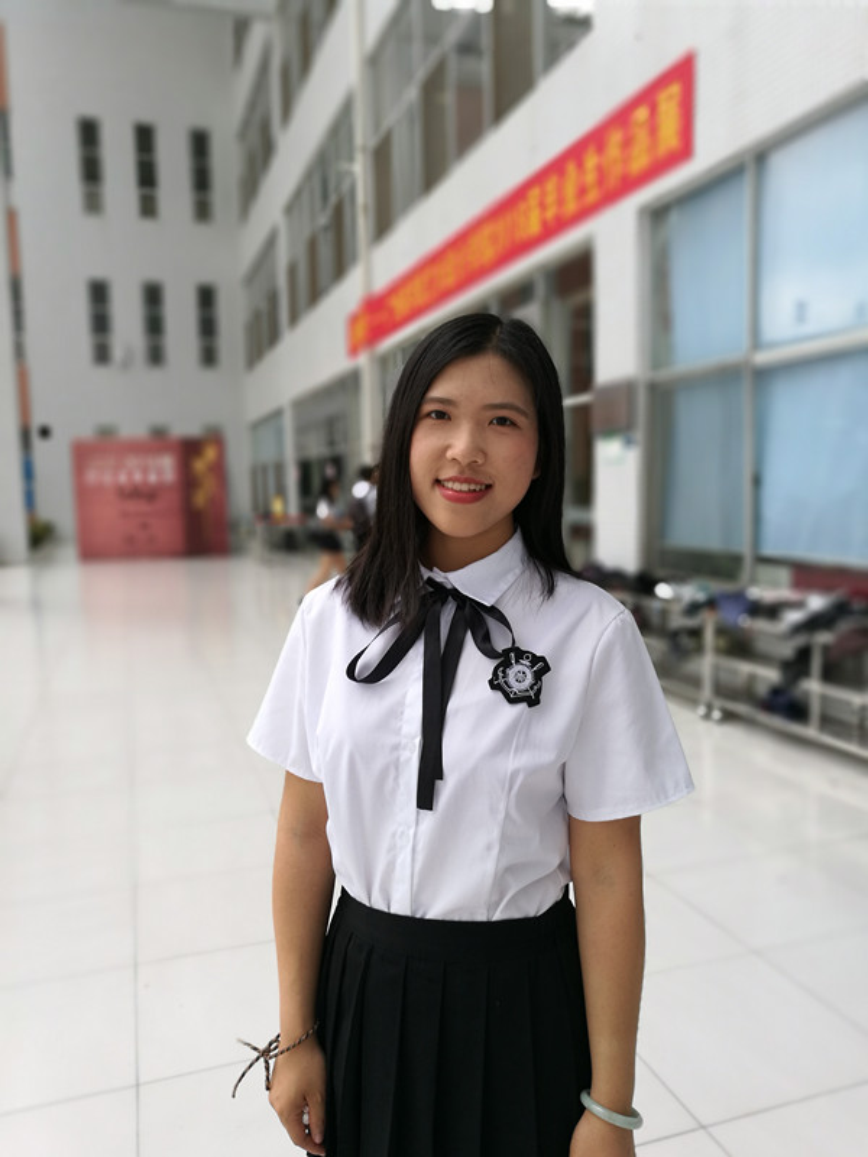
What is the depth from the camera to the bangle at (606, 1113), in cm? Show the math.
Edge pixels: (580, 1100), (642, 1123)
Physical span across the view ≈ 7.3 cm
Apparent span = √((642 − 580)² + (1123 − 1100)²) = 66 px
Focal length ≈ 900 px
Distance from the camera = focal length × physical span ÷ apparent span = 900 × 7.3 ÷ 66 = 99.5 cm
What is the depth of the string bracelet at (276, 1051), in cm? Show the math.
Edge pixels: (231, 1097), (316, 1028)
Physical span across the view ≈ 12.6 cm
Apparent span = √((316 − 231)² + (1097 − 1028)²) = 109 px
Distance from the camera = focal length × physical span ÷ apparent span = 900 × 12.6 ÷ 109 = 104.0 cm
